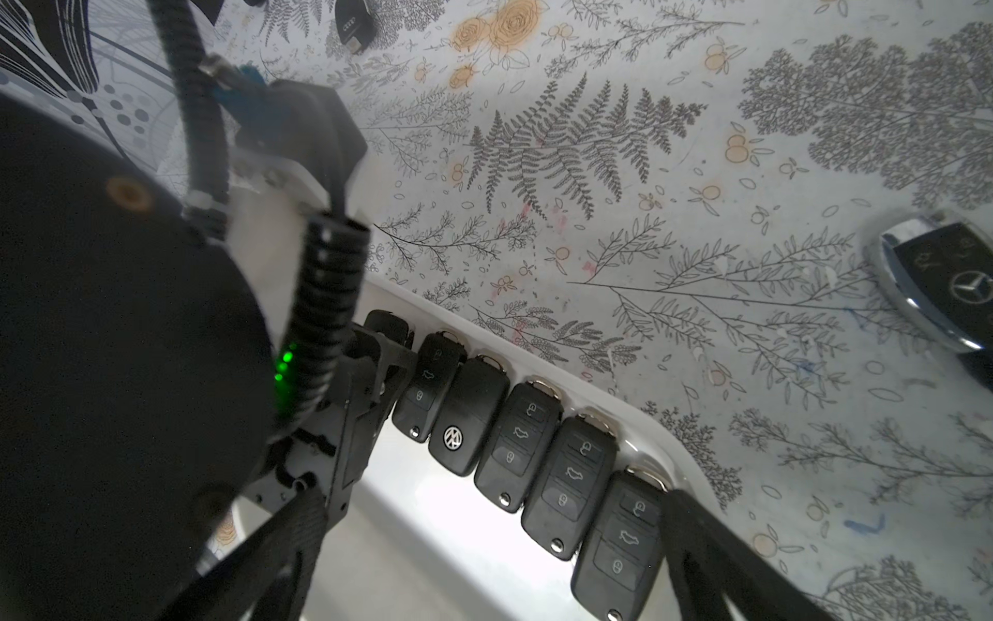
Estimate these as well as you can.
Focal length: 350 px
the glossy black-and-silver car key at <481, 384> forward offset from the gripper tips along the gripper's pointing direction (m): 0.11
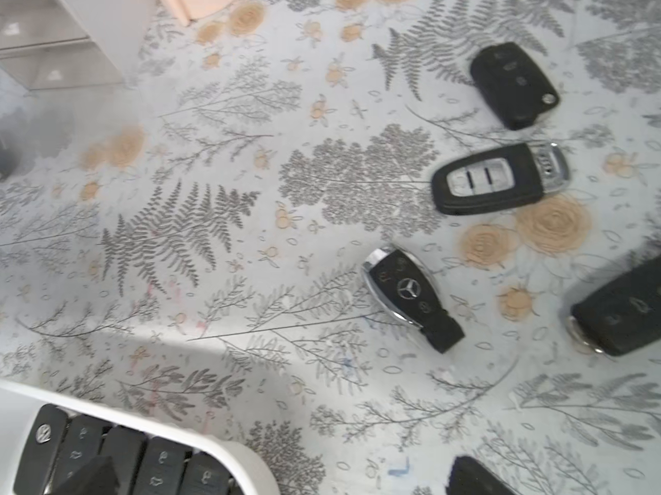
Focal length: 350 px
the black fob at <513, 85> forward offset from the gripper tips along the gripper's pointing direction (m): 0.20
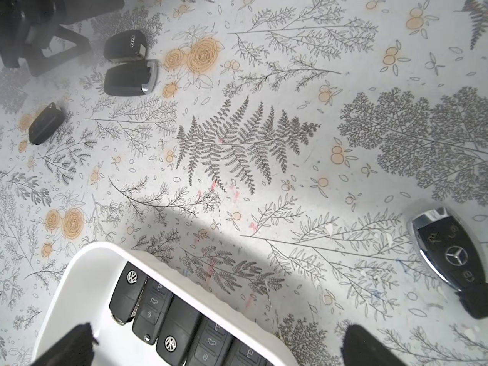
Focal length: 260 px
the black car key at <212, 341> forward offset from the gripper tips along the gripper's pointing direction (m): 0.09
